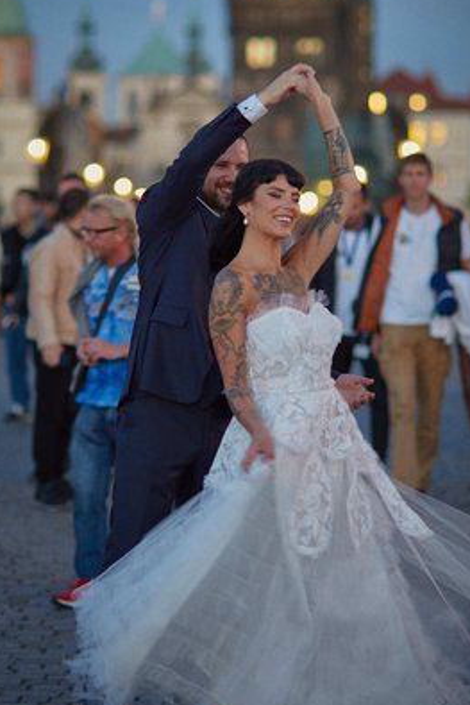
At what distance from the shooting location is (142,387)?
5.77 meters

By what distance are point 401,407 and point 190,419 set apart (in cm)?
484

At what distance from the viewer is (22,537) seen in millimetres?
10049

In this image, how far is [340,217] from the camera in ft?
18.8

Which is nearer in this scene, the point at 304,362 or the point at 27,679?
the point at 304,362

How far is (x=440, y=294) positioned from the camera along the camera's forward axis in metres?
10.5

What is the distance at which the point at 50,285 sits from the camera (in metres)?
11.0

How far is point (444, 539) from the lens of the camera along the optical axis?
572 cm

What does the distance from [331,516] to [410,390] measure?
17.5 feet

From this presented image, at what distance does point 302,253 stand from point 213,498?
0.85 m

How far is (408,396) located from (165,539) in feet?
17.6

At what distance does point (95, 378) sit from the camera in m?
8.27

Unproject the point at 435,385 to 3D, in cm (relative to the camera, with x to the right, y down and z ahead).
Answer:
(120, 20, 1080)

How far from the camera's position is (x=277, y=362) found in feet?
17.9

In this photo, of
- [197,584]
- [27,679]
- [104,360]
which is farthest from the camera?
[104,360]

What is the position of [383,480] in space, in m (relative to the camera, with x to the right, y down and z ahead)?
(0.46, 0.40, 5.59)

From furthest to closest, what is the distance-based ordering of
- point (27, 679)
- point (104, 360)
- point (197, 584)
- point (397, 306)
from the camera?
point (397, 306), point (104, 360), point (27, 679), point (197, 584)

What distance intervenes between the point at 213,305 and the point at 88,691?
4.00 feet

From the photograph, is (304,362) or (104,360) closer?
(304,362)

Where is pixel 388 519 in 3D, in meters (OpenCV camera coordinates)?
(0.47, 0.51, 5.54)

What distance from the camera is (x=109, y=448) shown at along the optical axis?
832cm

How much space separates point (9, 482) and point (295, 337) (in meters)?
7.07

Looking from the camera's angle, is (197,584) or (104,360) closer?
(197,584)
